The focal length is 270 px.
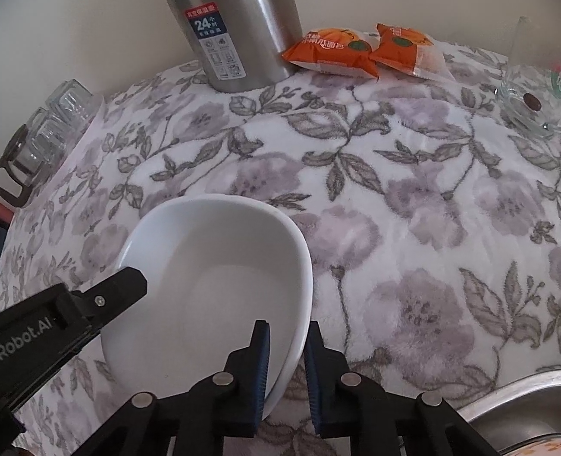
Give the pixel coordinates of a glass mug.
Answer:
(545, 92)

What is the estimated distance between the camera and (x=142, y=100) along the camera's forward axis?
0.340m

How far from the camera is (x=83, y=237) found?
9.37 inches

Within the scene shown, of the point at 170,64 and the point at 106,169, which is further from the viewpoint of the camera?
the point at 170,64

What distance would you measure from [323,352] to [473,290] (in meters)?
0.118

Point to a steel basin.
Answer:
[545, 420]

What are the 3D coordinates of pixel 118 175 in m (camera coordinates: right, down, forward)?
(-0.188, -0.066, 0.265)

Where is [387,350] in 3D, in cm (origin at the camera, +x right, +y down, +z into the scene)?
(6.3, 7.0, 13.3)

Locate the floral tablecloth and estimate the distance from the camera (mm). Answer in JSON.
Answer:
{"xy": [407, 221], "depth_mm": 164}

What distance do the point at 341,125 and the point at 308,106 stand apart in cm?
4.4

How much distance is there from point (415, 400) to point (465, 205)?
0.498ft

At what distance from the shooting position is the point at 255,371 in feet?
0.250

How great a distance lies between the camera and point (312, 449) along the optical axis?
0.115m

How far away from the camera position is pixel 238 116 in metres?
0.251

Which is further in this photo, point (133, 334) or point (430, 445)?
point (133, 334)

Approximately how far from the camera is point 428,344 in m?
0.128

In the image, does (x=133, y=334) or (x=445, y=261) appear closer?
(x=133, y=334)

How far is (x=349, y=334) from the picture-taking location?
0.142m

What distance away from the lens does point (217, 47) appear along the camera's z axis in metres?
0.219

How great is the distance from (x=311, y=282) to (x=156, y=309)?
102 millimetres
